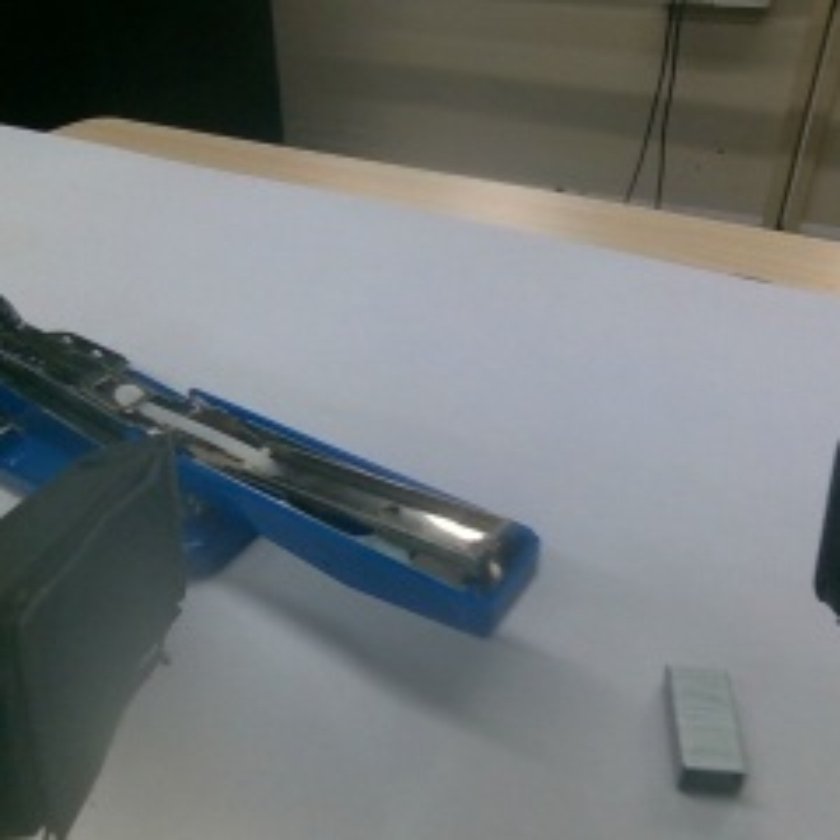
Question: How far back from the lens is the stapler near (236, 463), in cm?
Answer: About 19.0 centimetres.

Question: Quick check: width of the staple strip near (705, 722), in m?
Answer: 0.014 metres or so.

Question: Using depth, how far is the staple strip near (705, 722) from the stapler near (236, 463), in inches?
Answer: 4.8 inches

